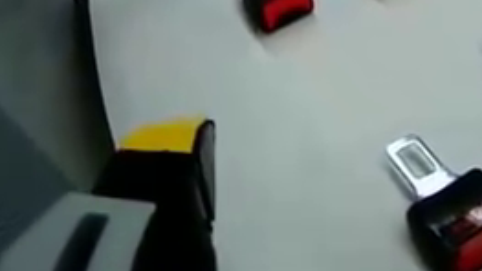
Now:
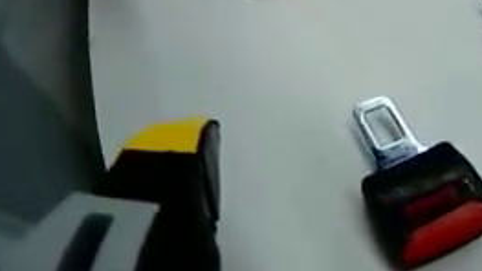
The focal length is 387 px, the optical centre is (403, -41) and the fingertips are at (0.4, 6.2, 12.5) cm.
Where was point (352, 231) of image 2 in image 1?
[398, 254]
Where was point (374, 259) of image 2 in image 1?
out of view
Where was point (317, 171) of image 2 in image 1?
[356, 205]
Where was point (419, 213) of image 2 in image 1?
[463, 230]
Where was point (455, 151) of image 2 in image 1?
out of view
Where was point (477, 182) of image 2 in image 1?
out of view
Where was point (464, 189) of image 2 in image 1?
out of view
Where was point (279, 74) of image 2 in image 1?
[305, 121]
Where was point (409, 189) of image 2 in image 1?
[451, 211]
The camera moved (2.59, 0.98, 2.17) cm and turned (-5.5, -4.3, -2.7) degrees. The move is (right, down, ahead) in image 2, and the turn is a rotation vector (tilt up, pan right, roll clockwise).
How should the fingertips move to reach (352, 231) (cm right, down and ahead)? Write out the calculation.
Match in image 1: (398, 254)
Lens distortion: too large to triangulate
Estimated depth ~ 14.3 cm
Right of the camera ~ -2.3 cm
Down from the camera ~ 12.4 cm
From the fingertips = (right, down, depth) - fingertips = (-2.3, 12.4, 14.3) - (0.4, 6.2, 12.5) = (-2.7, 6.2, 1.8) cm
Between the fingers? no
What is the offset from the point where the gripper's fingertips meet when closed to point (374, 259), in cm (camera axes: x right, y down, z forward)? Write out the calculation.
Match in image 1: out of view, so can't triangulate
Estimated depth ~ 13.2 cm
Right of the camera ~ -1.3 cm
Down from the camera ~ 13.2 cm
From the fingertips = (right, down, depth) - fingertips = (-1.3, 13.2, 13.2) - (0.4, 6.2, 12.5) = (-1.7, 7.0, 0.7) cm
Between the fingers? no
